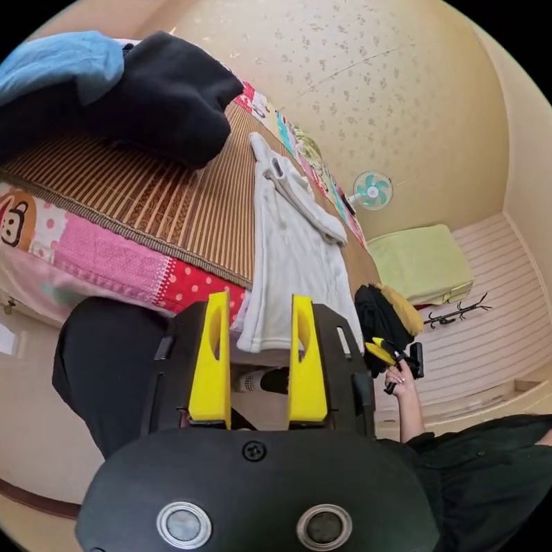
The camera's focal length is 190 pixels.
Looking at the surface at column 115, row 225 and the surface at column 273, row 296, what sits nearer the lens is the surface at column 115, row 225.
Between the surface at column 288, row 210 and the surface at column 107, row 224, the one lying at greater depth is the surface at column 288, row 210.
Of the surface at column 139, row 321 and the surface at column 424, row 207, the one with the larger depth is the surface at column 424, row 207.
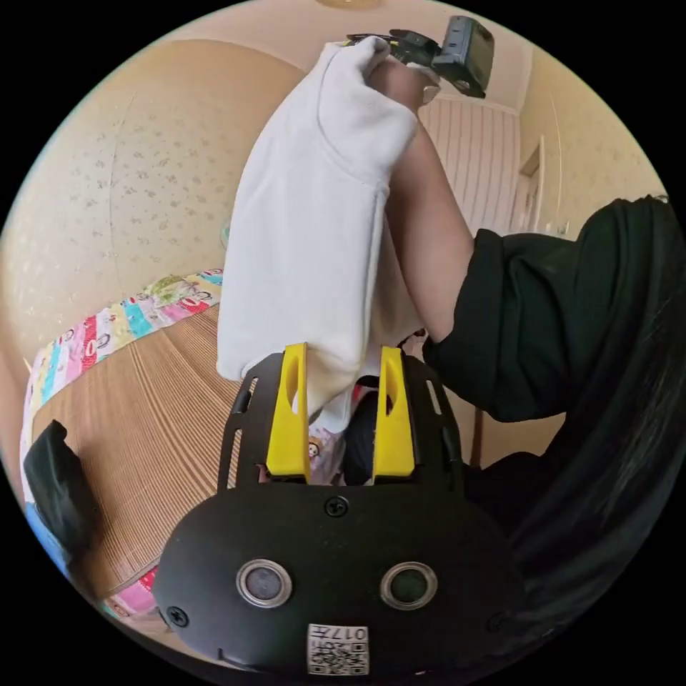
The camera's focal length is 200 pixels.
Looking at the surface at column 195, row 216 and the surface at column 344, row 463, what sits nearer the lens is the surface at column 344, row 463.
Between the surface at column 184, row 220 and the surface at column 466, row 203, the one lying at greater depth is the surface at column 466, row 203.
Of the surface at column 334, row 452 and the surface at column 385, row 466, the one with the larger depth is the surface at column 334, row 452.
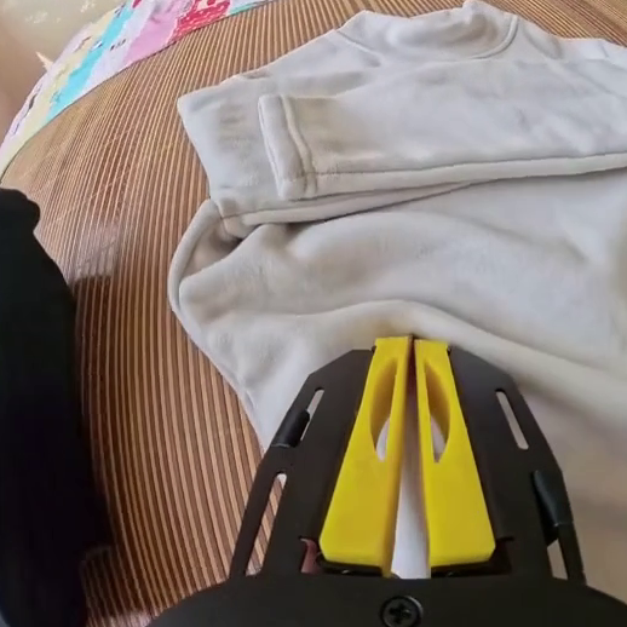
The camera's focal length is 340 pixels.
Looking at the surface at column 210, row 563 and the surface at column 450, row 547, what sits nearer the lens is the surface at column 450, row 547.
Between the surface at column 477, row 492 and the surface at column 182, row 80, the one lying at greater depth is the surface at column 182, row 80.
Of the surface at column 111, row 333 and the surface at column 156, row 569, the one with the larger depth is the surface at column 111, row 333.
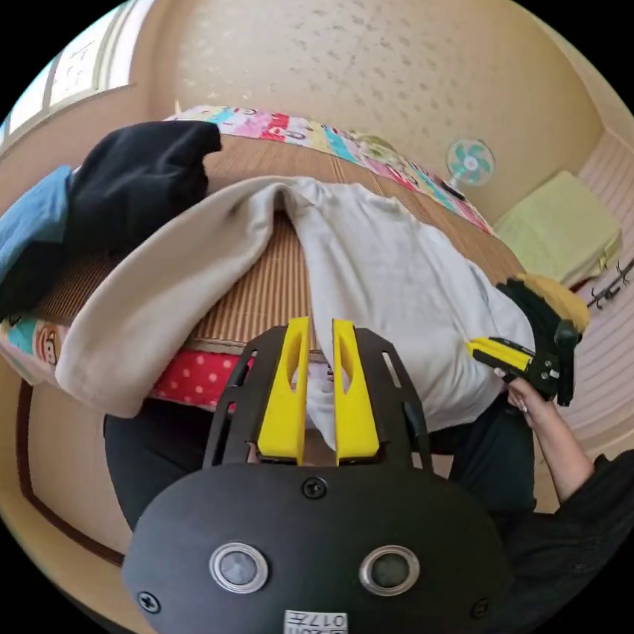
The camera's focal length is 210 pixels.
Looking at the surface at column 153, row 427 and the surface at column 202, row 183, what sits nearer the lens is the surface at column 153, row 427.
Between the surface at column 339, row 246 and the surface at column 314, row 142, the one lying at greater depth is the surface at column 314, row 142.
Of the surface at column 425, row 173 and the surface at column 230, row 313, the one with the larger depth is the surface at column 425, row 173.
